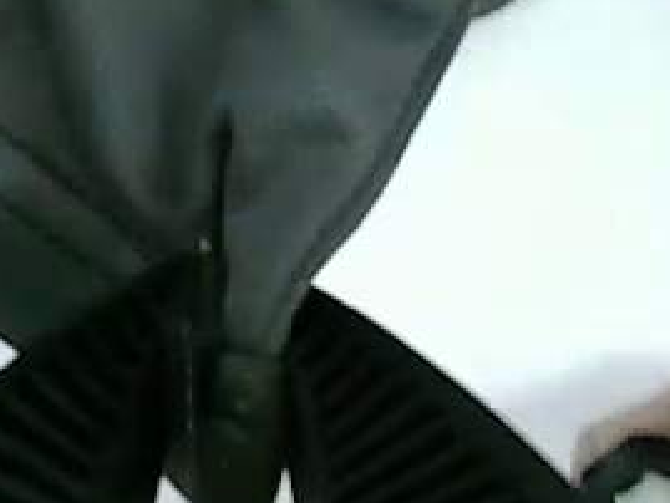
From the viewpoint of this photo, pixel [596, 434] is 23.2cm away.
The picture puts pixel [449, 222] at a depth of 19.2cm.
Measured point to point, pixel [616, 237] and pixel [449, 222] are 3.1cm apart.
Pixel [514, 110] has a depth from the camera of 18.1cm.
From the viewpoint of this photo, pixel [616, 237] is 20.0cm away.
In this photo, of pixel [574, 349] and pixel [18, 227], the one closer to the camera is pixel [18, 227].
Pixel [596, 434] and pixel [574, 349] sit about 2.6cm from each other.
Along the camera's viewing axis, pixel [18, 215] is 15.6cm out.
